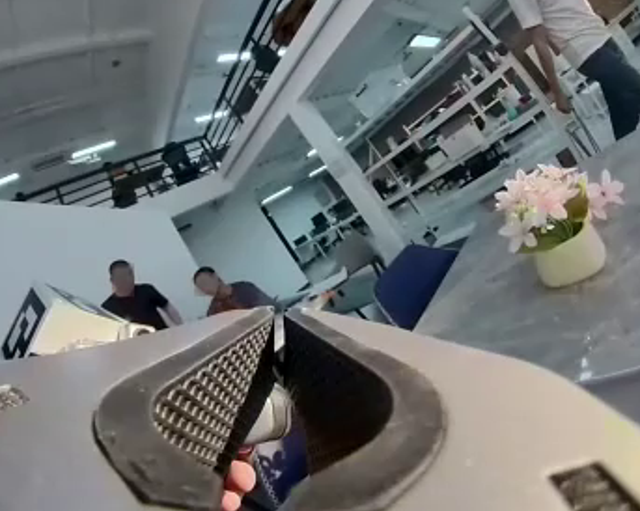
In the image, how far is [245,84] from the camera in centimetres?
383.5

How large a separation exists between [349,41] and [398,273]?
8.827 feet

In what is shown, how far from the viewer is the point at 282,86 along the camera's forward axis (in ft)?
10.056

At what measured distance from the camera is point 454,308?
655mm

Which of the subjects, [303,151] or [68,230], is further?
[303,151]

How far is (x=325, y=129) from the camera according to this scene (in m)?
3.198

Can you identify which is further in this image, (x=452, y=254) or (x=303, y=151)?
(x=303, y=151)

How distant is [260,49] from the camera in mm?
3283

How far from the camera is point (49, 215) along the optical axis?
6.933 ft

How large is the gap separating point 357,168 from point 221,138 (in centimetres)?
318.9

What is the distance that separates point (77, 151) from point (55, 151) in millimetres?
600

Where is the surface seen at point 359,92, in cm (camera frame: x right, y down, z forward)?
(43.7, -159.7, 250.8)

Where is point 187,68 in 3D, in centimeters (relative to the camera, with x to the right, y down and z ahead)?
(-259.7, -360.2, 432.0)

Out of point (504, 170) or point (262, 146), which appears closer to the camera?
point (504, 170)

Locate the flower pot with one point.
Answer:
(562, 224)

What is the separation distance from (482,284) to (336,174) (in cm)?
290.5

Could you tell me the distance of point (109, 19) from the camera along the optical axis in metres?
3.159

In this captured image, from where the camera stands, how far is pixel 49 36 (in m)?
2.624
